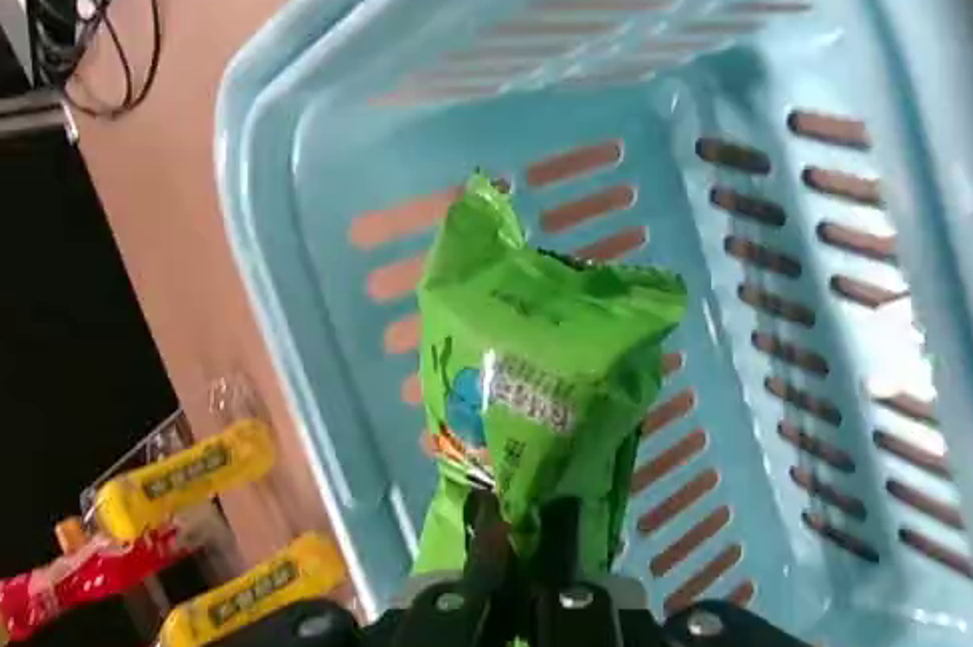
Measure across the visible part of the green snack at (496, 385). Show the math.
True span ≈ 4.5 cm
Edge pixels: (420, 364), (637, 425)
Span in pixels = √((637 - 420)² + (425 - 364)²) = 225 px
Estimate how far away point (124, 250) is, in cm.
112.1
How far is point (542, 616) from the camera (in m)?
0.105
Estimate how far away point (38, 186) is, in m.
1.088
